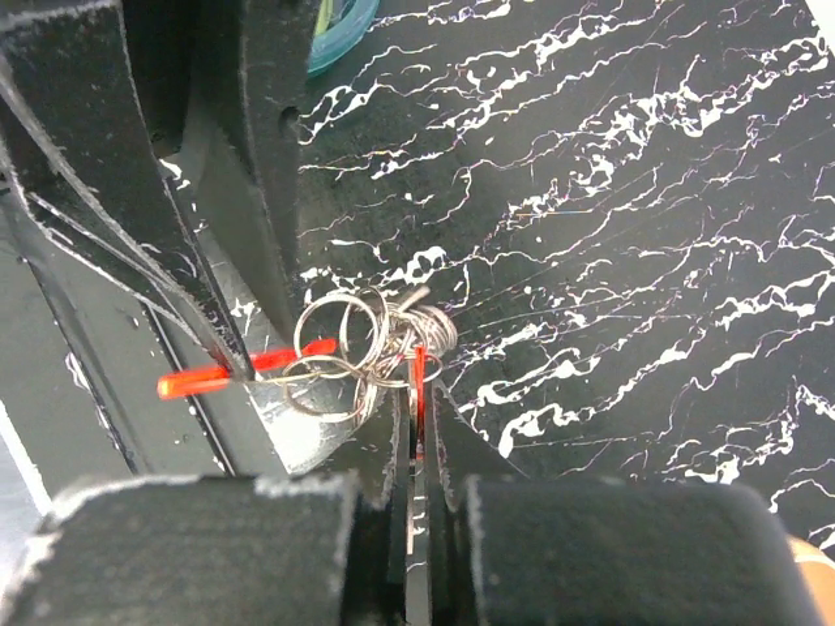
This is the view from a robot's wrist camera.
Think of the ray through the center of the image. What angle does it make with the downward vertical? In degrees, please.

11

